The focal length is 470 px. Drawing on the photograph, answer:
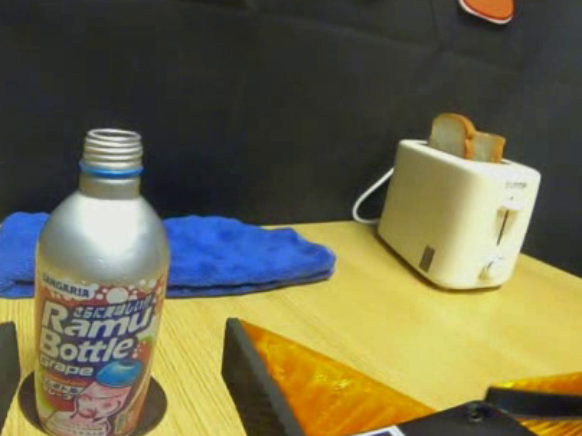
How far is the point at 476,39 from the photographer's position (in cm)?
63.9

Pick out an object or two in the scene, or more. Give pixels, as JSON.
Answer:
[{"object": "dark round coaster", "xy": [150, 410]}]

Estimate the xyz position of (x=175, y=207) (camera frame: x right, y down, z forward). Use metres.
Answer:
(-0.137, -0.013, 0.535)

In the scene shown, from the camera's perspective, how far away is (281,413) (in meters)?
0.113

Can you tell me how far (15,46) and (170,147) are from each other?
211 mm

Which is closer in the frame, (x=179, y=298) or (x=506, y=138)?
(x=179, y=298)

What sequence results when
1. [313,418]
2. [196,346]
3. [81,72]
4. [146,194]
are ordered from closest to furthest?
[313,418] → [196,346] → [81,72] → [146,194]

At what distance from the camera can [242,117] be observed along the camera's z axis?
1.709 feet

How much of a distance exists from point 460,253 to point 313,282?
0.571 feet

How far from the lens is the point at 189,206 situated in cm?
54.5

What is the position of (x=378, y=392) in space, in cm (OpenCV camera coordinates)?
(2.9, 5.7, 12.5)

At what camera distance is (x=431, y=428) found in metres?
0.095

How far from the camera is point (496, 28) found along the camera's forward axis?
64.1 cm

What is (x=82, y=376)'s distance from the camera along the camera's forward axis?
0.604ft

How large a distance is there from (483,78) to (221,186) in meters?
0.452

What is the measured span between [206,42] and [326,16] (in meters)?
0.163

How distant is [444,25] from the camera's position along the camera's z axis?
24.27 inches

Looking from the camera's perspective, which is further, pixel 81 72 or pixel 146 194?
pixel 146 194
